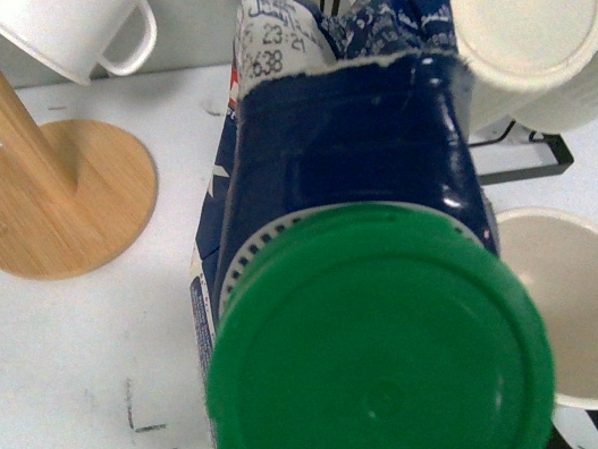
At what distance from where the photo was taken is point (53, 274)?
10.72 inches

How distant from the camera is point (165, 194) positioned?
0.320 meters

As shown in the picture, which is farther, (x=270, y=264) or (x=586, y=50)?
(x=586, y=50)

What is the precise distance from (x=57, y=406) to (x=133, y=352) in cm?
5.0

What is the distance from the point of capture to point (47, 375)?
0.827 ft

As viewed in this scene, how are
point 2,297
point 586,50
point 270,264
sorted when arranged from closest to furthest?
point 270,264 < point 586,50 < point 2,297

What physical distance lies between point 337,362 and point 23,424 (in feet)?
0.848

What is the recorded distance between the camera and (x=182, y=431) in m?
0.242

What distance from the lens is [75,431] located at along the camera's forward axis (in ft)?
0.779

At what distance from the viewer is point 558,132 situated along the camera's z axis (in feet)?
0.960

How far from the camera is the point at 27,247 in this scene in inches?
10.98

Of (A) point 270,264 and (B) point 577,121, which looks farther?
(B) point 577,121

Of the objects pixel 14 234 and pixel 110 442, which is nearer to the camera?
pixel 110 442

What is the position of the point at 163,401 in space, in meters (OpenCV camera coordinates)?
(-0.077, 0.101, 0.249)

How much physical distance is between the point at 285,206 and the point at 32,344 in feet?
0.873

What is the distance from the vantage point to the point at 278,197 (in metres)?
0.061

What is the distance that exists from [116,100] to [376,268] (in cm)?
36.0

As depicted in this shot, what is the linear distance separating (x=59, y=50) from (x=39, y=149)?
0.075 metres

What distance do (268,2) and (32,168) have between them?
0.825 feet

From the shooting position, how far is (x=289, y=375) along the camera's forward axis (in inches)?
2.21

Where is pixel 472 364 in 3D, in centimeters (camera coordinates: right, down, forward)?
(2.1, 1.7, 5.6)

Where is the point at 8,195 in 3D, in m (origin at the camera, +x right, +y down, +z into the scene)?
(-0.197, -0.020, 0.296)

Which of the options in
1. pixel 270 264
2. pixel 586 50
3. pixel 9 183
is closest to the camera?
pixel 270 264
